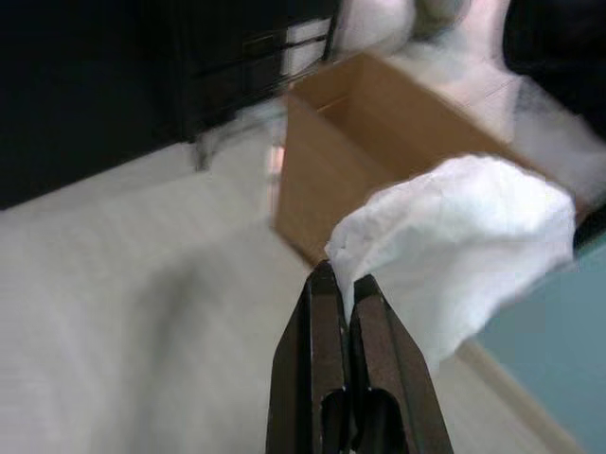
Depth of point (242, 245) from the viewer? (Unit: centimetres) Looks like 86.9cm.
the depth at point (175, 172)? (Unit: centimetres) Looks like 93.8cm.
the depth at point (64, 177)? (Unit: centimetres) Around 89.0cm.
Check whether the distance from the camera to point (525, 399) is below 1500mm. yes
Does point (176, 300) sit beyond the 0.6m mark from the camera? yes
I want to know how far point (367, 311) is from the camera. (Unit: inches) Approximately 3.0in.
